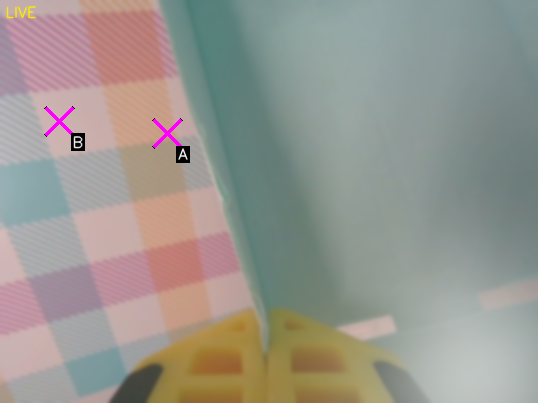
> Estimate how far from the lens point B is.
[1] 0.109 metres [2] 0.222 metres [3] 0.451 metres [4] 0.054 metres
[3] 0.451 metres
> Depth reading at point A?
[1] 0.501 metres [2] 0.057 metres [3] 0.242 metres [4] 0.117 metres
[1] 0.501 metres
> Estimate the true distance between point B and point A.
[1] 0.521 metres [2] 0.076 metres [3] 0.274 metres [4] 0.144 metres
[4] 0.144 metres
